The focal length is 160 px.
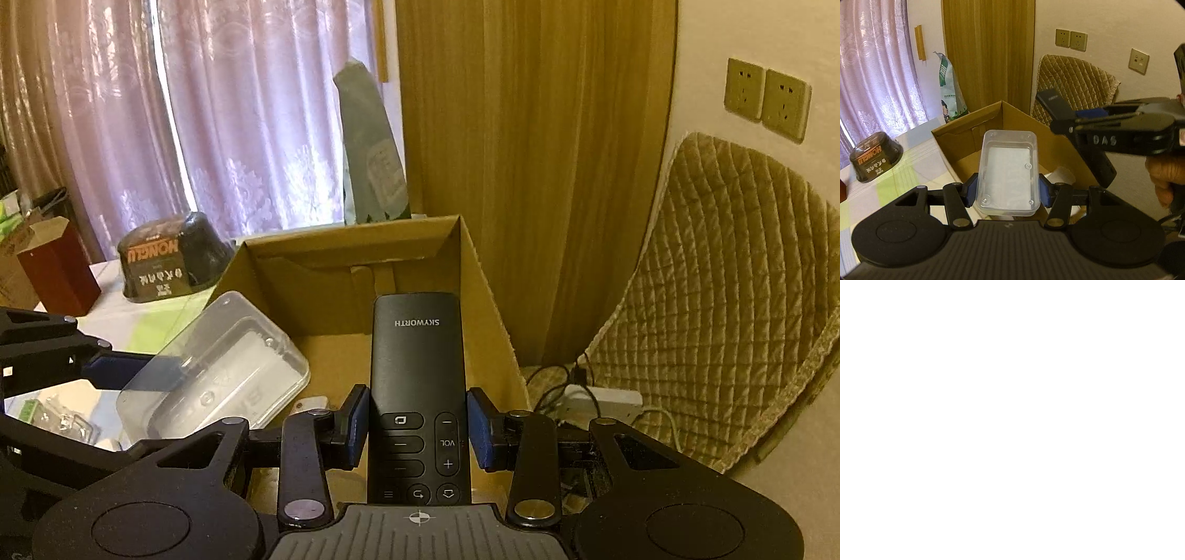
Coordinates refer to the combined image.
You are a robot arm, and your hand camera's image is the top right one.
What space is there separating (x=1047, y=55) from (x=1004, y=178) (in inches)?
29.62

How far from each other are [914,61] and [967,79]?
2.540ft

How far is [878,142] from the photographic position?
366 millimetres

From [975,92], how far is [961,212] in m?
0.69

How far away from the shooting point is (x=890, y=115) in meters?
1.12

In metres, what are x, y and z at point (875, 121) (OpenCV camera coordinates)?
(-1.161, -0.146, 1.036)

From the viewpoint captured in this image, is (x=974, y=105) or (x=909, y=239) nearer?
(x=909, y=239)

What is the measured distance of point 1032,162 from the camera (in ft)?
0.54

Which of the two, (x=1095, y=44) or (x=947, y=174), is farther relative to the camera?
(x=1095, y=44)

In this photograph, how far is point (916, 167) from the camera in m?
0.42

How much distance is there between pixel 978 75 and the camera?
26.09 inches

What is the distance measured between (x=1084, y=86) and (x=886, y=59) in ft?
4.46

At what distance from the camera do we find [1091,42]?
1.803 feet

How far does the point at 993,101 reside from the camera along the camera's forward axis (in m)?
0.80

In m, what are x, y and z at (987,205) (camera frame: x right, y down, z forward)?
(-0.019, 0.058, 0.130)

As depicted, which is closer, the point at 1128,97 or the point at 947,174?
the point at 947,174

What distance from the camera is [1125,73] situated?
0.50 m

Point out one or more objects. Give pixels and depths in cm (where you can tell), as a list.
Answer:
- quilted chair cover (1075,86): 66.7 cm
- clear case (1009,172)
- checked cloth (904,172): 39.7 cm
- wooden door (989,54): 63.7 cm
